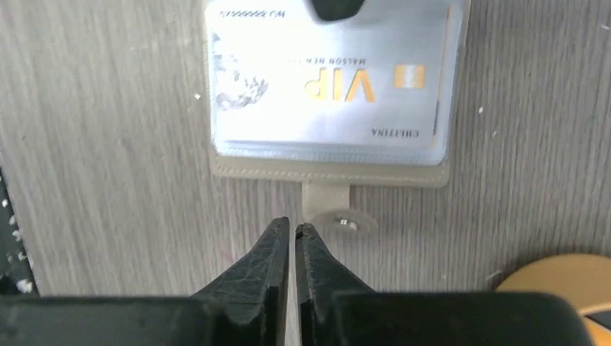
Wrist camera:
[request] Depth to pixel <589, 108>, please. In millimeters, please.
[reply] Estimated at 162 millimeters.
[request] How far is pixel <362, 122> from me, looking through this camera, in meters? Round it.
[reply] Maybe 0.16 meters.
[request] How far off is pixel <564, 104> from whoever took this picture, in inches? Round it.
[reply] 6 inches.
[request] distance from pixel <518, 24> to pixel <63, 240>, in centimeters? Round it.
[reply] I'd say 23 centimeters.
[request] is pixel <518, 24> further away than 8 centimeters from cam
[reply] Yes
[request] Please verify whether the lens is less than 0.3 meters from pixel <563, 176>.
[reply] Yes
